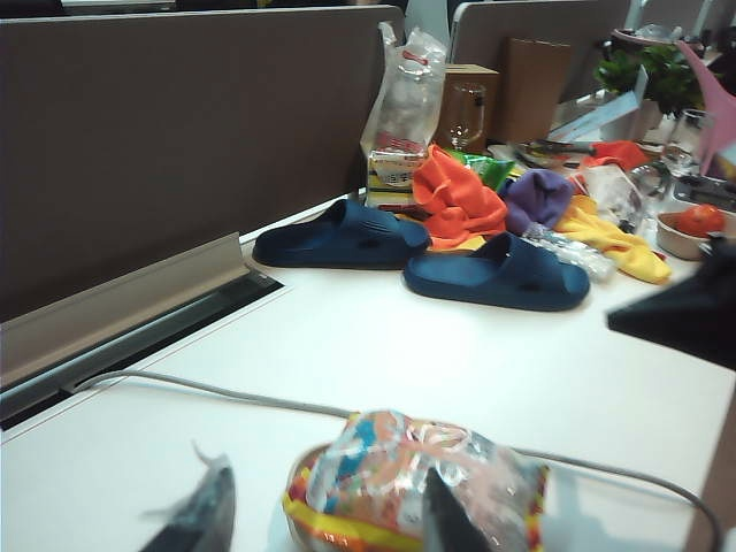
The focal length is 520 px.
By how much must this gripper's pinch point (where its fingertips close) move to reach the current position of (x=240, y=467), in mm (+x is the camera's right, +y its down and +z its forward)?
(-122, 144, 408)

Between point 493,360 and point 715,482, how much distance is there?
25.8 centimetres

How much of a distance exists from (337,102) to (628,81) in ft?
2.941

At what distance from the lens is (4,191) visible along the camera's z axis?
543 millimetres

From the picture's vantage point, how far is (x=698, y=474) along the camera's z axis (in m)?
0.535

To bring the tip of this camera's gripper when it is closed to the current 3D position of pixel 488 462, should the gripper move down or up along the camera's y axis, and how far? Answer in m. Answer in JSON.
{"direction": "down", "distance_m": 0.104}

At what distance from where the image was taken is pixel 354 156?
3.210ft

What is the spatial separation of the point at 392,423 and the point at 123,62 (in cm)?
49.6

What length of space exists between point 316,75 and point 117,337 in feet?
1.593

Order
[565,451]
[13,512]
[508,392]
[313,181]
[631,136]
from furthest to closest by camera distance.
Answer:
[631,136], [313,181], [508,392], [565,451], [13,512]

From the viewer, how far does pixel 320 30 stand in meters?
0.796

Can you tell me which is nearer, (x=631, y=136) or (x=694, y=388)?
(x=694, y=388)

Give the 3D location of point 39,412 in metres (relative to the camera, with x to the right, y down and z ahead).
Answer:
(-0.349, 0.139, 0.541)

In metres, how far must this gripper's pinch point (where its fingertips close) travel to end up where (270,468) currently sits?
0.446

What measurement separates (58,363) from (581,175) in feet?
3.152

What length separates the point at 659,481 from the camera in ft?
1.700

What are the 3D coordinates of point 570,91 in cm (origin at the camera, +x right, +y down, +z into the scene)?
(63.2, -60.9, 171.7)

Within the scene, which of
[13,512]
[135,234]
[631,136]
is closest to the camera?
[13,512]

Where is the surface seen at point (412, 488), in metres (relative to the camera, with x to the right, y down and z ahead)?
(0.025, 0.151, 0.375)

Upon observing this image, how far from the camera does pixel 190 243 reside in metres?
0.760

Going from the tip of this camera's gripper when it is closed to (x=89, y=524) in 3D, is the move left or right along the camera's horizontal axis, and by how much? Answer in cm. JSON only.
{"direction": "left", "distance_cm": 23.6}

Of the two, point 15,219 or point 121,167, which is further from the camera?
point 121,167

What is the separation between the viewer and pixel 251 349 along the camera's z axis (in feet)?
2.125

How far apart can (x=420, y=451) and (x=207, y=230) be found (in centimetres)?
51.4

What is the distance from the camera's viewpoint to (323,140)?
2.939 feet

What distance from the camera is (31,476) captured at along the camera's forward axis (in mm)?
478

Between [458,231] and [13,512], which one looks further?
[458,231]
